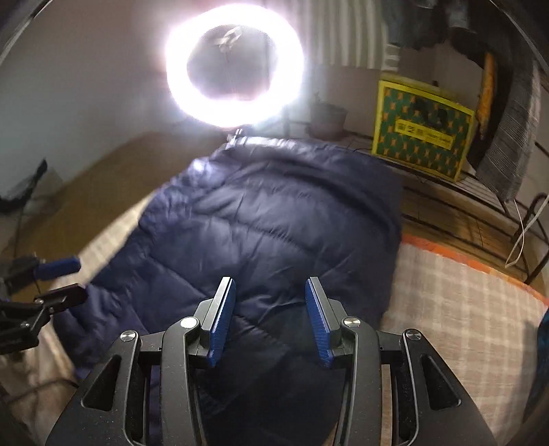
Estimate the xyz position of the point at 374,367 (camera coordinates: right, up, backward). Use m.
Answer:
(0.032, -0.042, -0.049)

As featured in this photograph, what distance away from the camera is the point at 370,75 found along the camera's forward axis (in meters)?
0.53

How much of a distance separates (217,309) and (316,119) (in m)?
0.81

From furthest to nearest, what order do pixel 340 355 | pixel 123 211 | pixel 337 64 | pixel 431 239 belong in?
pixel 123 211 > pixel 431 239 > pixel 337 64 > pixel 340 355

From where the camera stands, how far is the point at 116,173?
1.34 meters

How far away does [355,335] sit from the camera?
65mm

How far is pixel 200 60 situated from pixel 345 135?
0.63 metres

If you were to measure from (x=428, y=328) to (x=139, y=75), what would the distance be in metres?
2.76

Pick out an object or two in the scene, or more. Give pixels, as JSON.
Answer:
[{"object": "checked mat", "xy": [463, 292]}]

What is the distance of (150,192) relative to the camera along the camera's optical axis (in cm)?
104.6

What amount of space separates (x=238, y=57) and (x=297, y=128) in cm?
63.4

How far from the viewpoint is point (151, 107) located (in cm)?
178.7

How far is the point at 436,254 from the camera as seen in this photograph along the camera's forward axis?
22.8 centimetres

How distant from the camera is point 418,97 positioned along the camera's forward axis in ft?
1.37

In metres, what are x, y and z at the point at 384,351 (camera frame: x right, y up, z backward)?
(0.043, -0.045, -0.060)

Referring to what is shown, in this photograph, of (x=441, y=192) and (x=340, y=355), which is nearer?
(x=340, y=355)

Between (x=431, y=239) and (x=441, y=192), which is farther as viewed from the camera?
(x=441, y=192)

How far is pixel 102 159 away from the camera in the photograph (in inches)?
66.72
